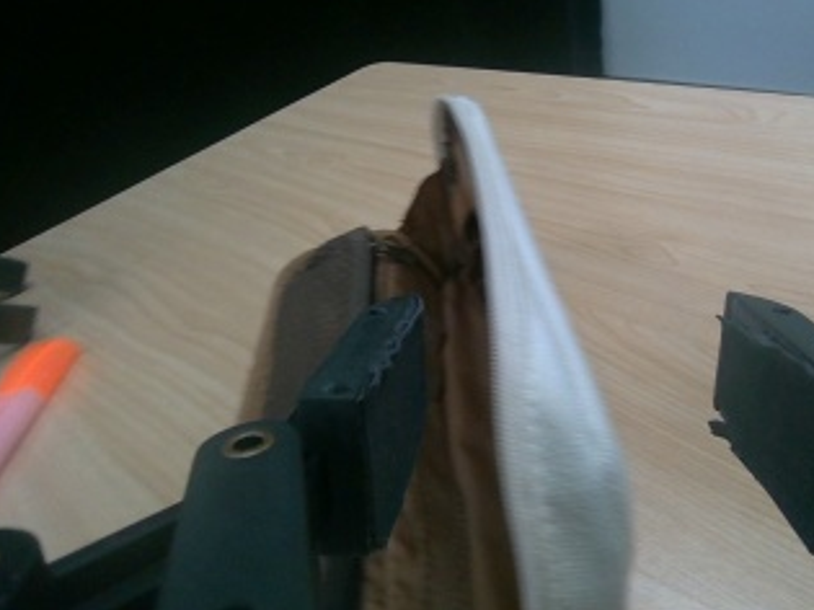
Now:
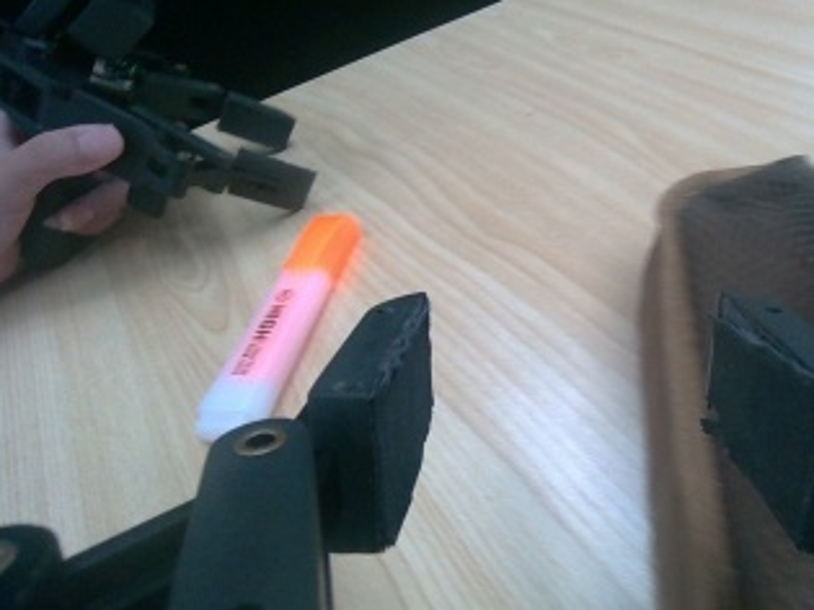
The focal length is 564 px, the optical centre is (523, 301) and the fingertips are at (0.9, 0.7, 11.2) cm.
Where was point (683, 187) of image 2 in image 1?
[295, 263]
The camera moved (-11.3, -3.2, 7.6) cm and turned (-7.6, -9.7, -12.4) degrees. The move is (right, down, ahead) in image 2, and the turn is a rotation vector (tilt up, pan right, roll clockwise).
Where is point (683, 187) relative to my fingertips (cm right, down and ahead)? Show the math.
Same point in image 1: (295, 263)
Lens distortion: small
Corrected for the turn = (295, 263) rotated by (7.6, 9.7, 12.4) degrees = (416, 154)
Parallax in x = 416 - 683 = -267 px
Pixels from centre = 416 - 523 = -107 px
Depth = (focal length × move right - pixels from centre × move ahead) / parallax = (564 × (-11.3) - (-107) × 7.6) / (-267) = (-6373.2 - (-813.2)) / (-267) = -5560 / (-267) = 20.8 cm
Right of the camera = (x - centre x) × depth / focal length = (683 - 523) × 20.8 / 564 = 5.9 cm
Down from the camera = (y - centre y) × depth / focal length = (187 - 301) × 20.8 / 564 = -4.2 cm
From the fingertips = (right, down, depth) - fingertips = (5.9, -4.2, 20.8) - (0.9, 0.7, 11.2) = (5.0, -4.9, 9.6) cm
Would the fingertips close on that exact spot? no
